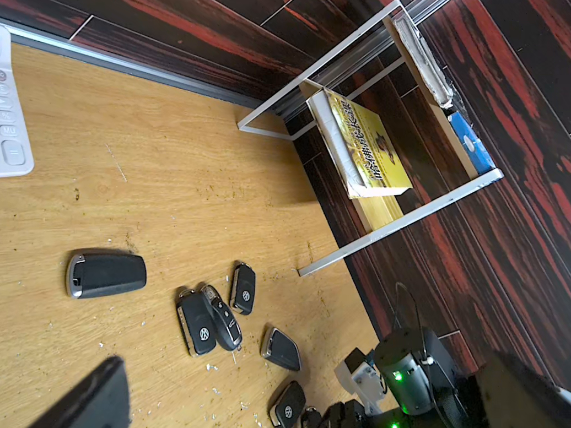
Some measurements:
Q: What's the depth of the black car key near (225, 325) in this frame?
A. 451 mm B. 1883 mm C. 3848 mm D. 922 mm
A: A. 451 mm
Q: How far does the black car key near (225, 325) sit to either side of the jaws?
A. left by 94 mm B. right by 94 mm
A: A. left by 94 mm
